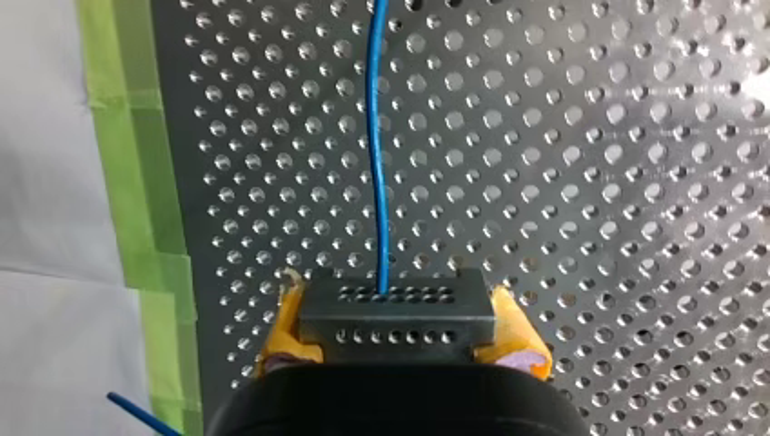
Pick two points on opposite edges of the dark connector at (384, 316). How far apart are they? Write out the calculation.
Physical span ≈ 4.1 cm
Opposite edges: (298, 316), (493, 316)
Span in the image = 493 - 298 = 195 px
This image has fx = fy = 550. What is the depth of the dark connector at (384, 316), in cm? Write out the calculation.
Depth = focal length · physical span / span in the image = 550 · 4.1 / 195 = 11.6 cm
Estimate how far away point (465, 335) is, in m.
0.114
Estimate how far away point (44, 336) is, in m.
0.407
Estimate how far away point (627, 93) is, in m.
0.269
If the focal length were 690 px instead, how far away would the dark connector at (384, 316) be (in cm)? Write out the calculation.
Depth = focal length · physical span / span in the image = 690 · 4.1 / 195 = 14.5 cm
